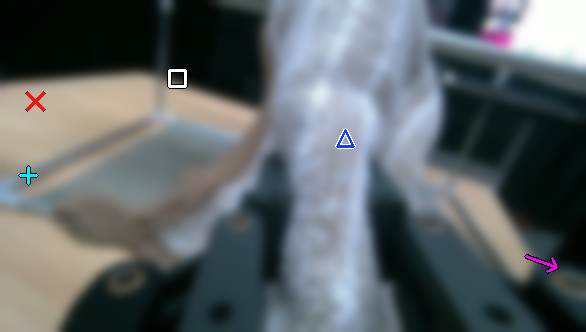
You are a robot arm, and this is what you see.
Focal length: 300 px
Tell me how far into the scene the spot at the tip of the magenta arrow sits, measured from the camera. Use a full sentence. The camera is 6.1 cm from the spot at the tip of the magenta arrow.
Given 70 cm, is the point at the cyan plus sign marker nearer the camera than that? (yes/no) Yes.
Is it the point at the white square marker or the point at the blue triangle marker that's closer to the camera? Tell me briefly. Looks like the point at the blue triangle marker.
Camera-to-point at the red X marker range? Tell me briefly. Its depth is about 44.7 cm.
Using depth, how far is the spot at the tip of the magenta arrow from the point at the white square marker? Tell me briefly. 167.4 cm or so.
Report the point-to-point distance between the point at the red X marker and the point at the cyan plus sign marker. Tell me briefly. Best guess: 23.3 cm.
